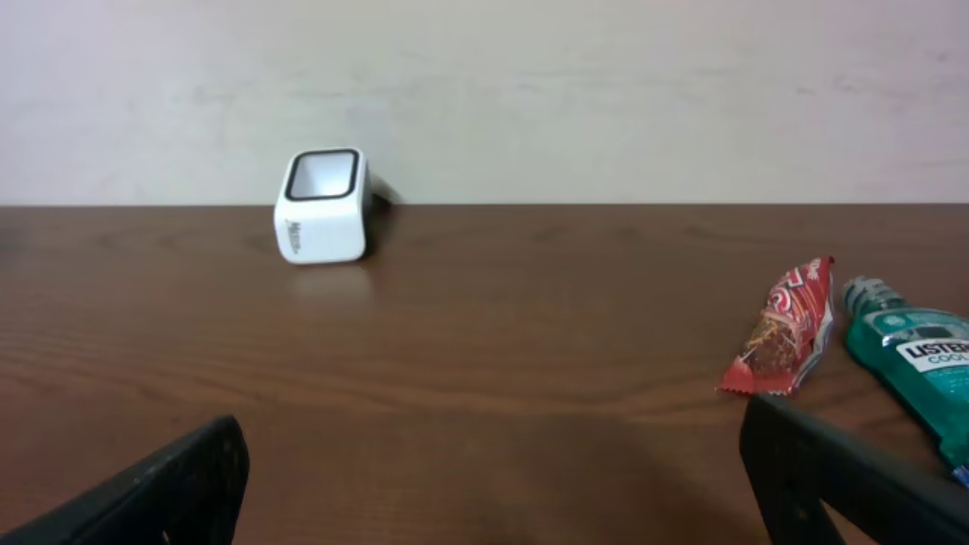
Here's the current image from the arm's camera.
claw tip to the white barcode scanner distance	44 cm
